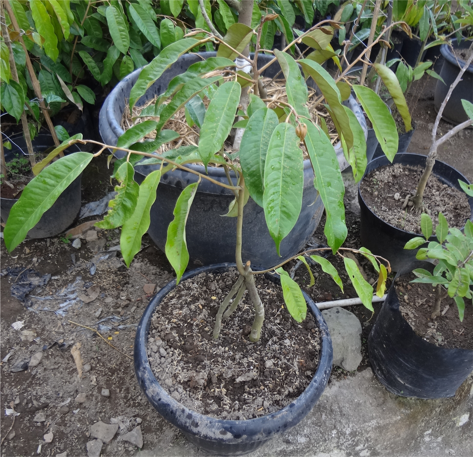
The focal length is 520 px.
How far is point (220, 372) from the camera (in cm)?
93.3
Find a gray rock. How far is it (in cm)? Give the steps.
Position in the image: (344, 337)
Opposite edges: (337, 306), (352, 370)
Apparent size = √((352 - 337)² + (370 - 306)²) = 66 px
Physical size ≈ 14.7 cm
Depth = focal length × physical size / apparent size = 520 × 14.7 / 66 = 115.8 cm
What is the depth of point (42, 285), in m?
1.267
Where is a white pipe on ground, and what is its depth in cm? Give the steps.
Position in the image: (346, 302)
Opposite edges: (315, 304), (385, 297)
Apparent size = √((385 - 315)² + (304 - 297)²) = 70 px
Physical size ≈ 16.8 cm
Depth = focal length × physical size / apparent size = 520 × 16.8 / 70 = 124.8 cm
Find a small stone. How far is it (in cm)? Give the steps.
Position in the image: (103, 431)
Opposite edges: (90, 430), (116, 432)
Apparent size = √((116 - 90)² + (432 - 430)²) = 26 px
Physical size ≈ 5.2 cm
Depth = focal length × physical size / apparent size = 520 × 5.2 / 26 = 104.0 cm
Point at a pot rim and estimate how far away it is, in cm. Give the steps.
Position in the image: (224, 424)
Opposite edges: (134, 358), (316, 400)
Apparent size = √((316 - 134)² + (400 - 358)²) = 187 px
Physical size ≈ 31.1 cm
Depth = focal length × physical size / apparent size = 520 × 31.1 / 187 = 86.5 cm
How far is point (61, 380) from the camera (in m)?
1.111
